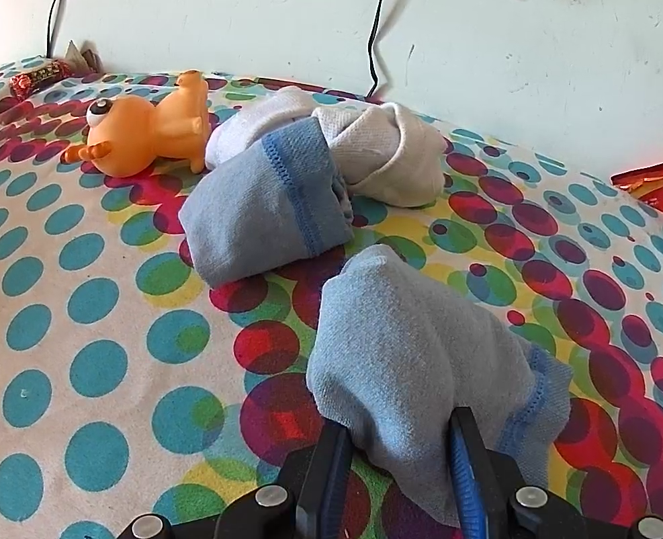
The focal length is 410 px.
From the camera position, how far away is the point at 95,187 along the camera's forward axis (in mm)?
205

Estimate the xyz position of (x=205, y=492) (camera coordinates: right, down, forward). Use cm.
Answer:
(-4.0, 6.3, 10.5)

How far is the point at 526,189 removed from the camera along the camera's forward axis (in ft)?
0.782

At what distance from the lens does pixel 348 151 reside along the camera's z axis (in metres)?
0.170

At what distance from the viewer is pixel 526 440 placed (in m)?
0.110

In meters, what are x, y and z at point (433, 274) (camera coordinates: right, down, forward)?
(0.044, 0.002, 0.176)

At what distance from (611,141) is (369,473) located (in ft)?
0.961

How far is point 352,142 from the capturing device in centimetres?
16.9

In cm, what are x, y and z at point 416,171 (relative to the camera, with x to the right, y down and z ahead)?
(3.7, -4.4, 17.9)

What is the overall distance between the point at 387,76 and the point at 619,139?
0.601ft

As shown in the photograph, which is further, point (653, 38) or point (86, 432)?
point (653, 38)

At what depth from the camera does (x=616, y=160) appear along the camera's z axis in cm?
26.0

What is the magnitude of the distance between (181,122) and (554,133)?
0.835ft

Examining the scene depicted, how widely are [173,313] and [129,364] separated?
1.05 inches

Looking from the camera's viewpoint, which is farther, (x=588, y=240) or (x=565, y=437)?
(x=588, y=240)

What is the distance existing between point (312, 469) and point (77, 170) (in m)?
0.230

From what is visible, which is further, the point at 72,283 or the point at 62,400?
the point at 72,283

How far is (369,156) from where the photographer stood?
0.562 ft

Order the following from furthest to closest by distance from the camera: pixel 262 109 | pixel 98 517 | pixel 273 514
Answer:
pixel 262 109 > pixel 98 517 > pixel 273 514

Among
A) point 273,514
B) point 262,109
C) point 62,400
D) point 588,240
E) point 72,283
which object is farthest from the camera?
point 588,240

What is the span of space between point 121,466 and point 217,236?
84 millimetres

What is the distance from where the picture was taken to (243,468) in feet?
0.367

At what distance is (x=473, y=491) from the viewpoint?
0.237ft
